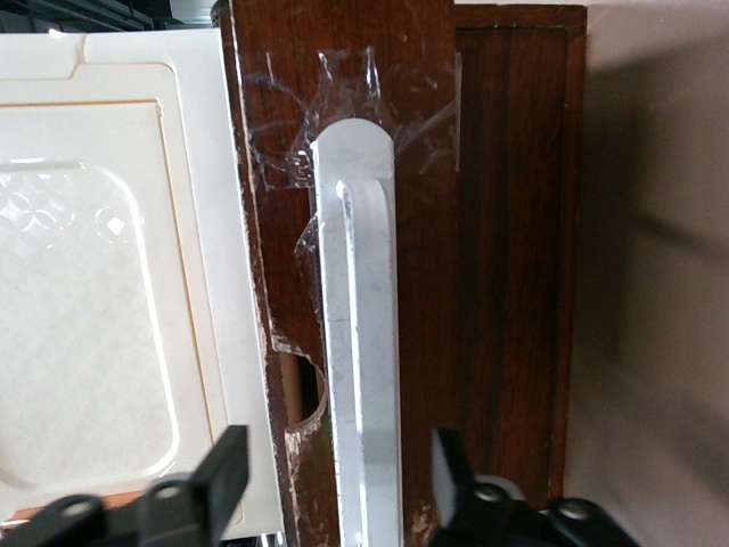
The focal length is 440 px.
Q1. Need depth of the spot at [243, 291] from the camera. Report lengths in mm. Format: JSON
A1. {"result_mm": 295}

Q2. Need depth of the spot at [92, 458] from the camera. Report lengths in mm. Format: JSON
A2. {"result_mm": 300}

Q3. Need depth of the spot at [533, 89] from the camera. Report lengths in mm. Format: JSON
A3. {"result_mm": 271}

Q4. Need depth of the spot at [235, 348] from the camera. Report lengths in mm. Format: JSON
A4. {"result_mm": 300}

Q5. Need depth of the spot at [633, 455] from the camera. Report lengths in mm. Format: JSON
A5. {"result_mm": 250}

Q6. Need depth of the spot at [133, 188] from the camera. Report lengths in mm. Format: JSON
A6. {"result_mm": 281}

